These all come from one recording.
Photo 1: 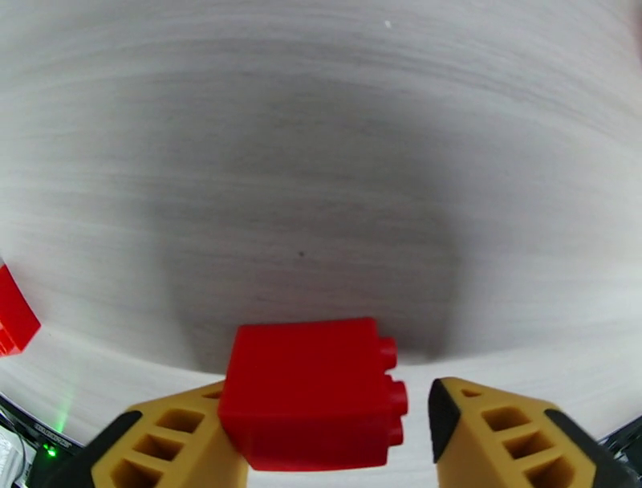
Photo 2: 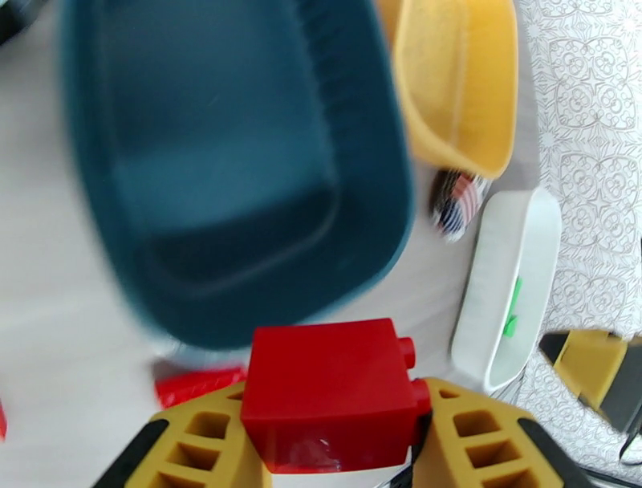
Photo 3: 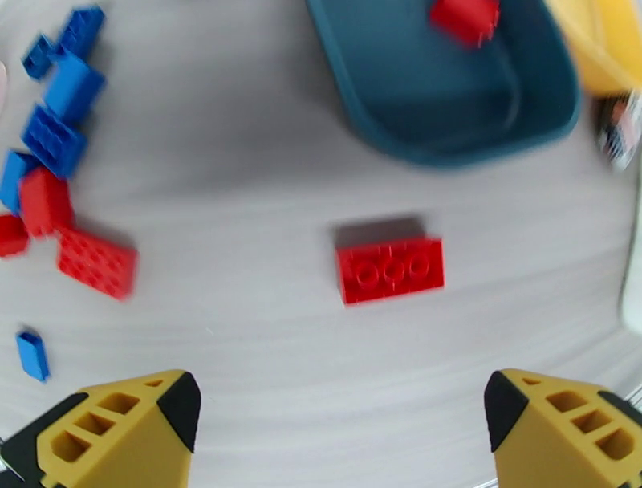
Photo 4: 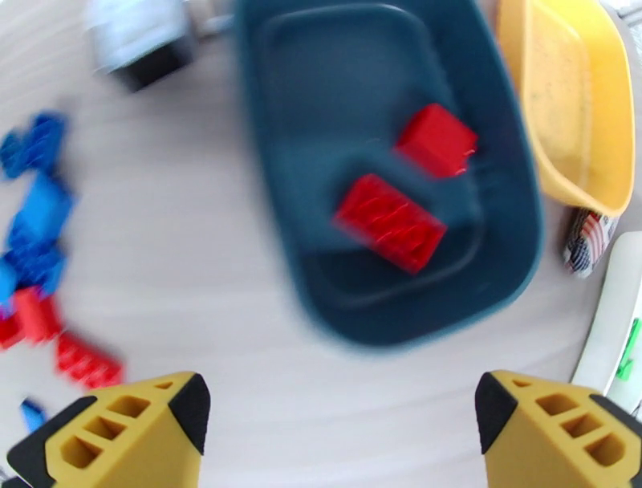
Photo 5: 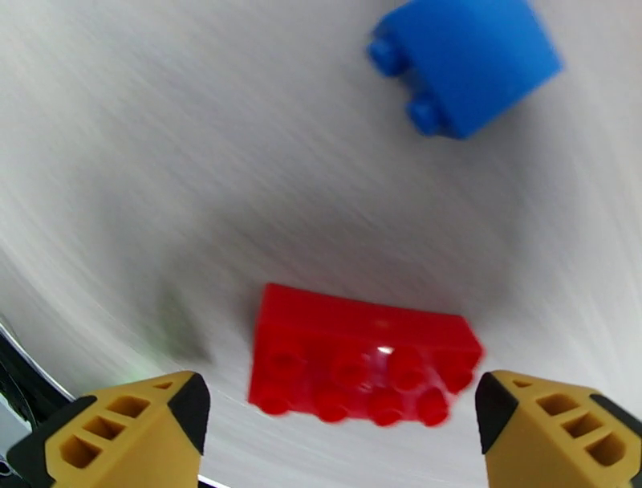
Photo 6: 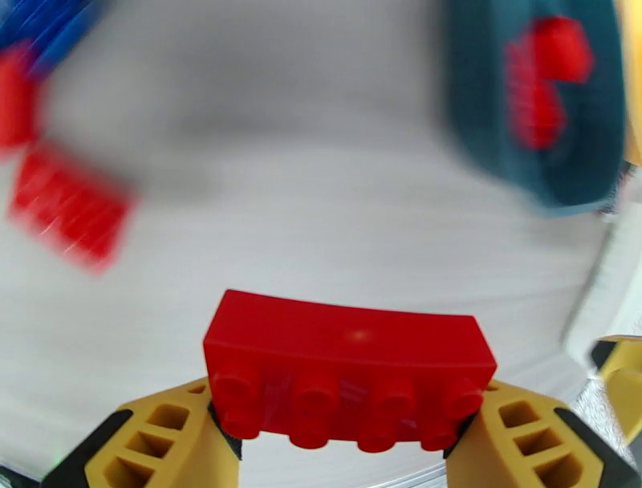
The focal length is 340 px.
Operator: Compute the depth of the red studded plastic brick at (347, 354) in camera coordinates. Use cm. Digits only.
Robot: 6.2
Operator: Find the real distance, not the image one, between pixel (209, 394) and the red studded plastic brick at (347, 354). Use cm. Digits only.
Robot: 4.0
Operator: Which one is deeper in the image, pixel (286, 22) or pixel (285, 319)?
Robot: pixel (286, 22)
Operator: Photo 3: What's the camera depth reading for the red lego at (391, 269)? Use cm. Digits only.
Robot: 19.5
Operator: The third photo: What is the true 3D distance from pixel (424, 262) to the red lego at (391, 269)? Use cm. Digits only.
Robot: 2.0
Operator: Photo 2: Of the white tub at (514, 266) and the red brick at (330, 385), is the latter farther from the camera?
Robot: No.
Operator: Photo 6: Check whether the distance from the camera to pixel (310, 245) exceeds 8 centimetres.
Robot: Yes.
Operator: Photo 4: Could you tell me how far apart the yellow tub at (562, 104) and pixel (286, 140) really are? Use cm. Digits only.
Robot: 27.7
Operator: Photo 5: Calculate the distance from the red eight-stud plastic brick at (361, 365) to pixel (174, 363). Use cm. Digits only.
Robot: 6.6
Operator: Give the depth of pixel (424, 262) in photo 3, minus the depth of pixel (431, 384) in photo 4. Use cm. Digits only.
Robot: -5.5
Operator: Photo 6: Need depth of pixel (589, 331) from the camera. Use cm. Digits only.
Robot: 28.7
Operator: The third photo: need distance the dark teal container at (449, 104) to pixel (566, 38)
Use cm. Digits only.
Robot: 10.9
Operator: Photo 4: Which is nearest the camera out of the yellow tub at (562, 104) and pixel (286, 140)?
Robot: pixel (286, 140)
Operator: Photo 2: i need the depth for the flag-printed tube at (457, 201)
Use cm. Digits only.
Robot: 28.5
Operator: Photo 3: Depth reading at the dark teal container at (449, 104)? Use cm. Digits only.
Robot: 20.7
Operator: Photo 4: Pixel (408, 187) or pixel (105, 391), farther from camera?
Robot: pixel (408, 187)
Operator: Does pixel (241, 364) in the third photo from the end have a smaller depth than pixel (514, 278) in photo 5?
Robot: No.
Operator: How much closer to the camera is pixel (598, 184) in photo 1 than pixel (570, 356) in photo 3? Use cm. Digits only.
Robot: 17.7
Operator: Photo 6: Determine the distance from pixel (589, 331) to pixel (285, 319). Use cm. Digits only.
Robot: 39.0
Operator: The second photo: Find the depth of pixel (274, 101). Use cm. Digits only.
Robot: 19.8
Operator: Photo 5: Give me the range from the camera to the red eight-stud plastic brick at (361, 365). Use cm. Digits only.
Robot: 7.9
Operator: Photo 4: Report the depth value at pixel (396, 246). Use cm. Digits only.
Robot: 21.3
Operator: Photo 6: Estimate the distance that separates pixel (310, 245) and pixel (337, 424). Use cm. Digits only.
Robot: 11.2
